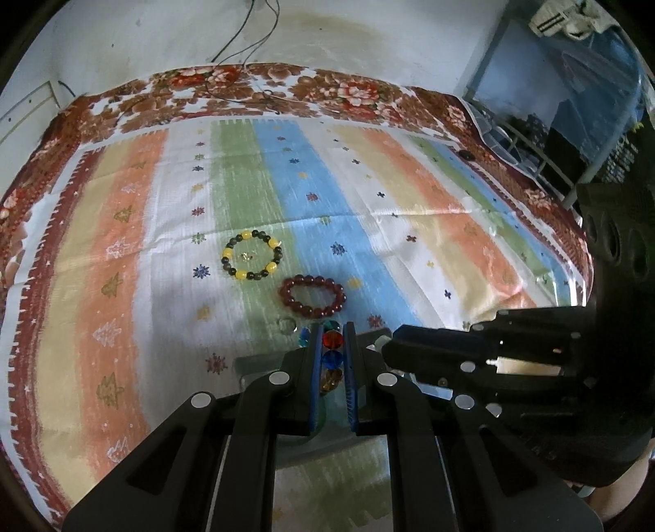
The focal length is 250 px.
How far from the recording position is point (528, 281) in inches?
17.27

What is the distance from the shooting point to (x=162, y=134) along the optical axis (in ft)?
1.450

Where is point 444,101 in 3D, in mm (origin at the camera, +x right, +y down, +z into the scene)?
(557, -838, 950)

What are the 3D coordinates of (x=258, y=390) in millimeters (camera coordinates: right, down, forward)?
(-23, 38, 71)

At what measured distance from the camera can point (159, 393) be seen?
182 mm

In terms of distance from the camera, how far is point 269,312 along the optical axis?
27.9 cm

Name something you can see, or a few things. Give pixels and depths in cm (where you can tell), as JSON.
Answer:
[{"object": "grey tray", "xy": [254, 366]}, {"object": "striped cloth", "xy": [409, 229], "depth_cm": 43.1}, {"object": "small ring", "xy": [287, 325]}, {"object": "multicoloured bead bracelet", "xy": [332, 350]}, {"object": "dark red bead bracelet", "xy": [313, 297]}, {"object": "yellow-and-dark bead bracelet", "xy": [252, 254]}]

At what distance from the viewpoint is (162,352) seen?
208mm

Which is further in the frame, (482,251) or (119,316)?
(482,251)

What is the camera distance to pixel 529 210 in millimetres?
694

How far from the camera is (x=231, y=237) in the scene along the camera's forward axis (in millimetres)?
324

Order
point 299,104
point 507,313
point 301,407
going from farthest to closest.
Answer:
1. point 299,104
2. point 507,313
3. point 301,407

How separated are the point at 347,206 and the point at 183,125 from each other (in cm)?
48.7

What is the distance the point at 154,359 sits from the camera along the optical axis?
20.0 centimetres

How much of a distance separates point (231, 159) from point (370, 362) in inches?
18.66

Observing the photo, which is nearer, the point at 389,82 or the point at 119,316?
the point at 119,316

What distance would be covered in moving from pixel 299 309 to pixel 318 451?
6.32 inches

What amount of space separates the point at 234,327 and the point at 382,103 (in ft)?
3.281
